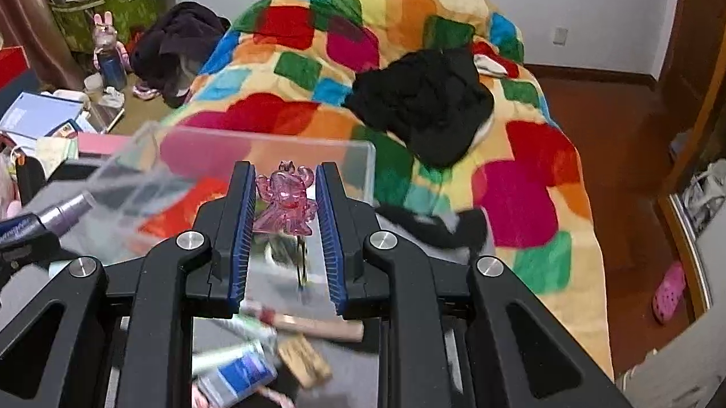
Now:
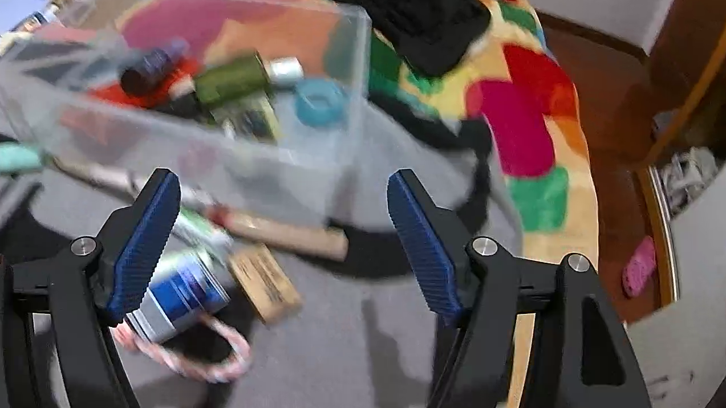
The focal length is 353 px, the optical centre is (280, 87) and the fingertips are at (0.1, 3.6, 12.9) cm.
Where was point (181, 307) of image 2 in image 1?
[242, 382]
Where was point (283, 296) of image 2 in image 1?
[317, 369]
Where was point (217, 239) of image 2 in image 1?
[266, 333]
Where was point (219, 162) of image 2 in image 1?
[262, 274]
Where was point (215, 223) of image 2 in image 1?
[263, 322]
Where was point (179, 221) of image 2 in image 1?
[237, 322]
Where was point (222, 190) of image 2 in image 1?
[266, 296]
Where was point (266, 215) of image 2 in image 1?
[301, 314]
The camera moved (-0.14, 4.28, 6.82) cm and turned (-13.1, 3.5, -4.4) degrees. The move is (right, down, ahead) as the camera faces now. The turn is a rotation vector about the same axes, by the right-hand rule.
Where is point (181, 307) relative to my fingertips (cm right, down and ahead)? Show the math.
Match in image 1: (242, 382)
Lens distortion: too large to triangulate
Depth ≈ 14.4 cm
Right of the camera ≈ -4.9 cm
Down from the camera ≈ 10.9 cm
From the fingertips = (right, down, depth) - fingertips = (-4.9, 10.9, 14.4) - (0.1, 3.6, 12.9) = (-5.0, 7.3, 1.5) cm
Between the fingers? no
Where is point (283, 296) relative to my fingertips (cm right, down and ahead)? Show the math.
Match in image 1: (317, 369)
Lens distortion: too large to triangulate
Depth ≈ 16.0 cm
Right of the camera ≈ 0.1 cm
Down from the camera ≈ 10.9 cm
From the fingertips = (right, down, depth) - fingertips = (0.1, 10.9, 16.0) - (0.1, 3.6, 12.9) = (0.0, 7.3, 3.1) cm
Between the fingers? no
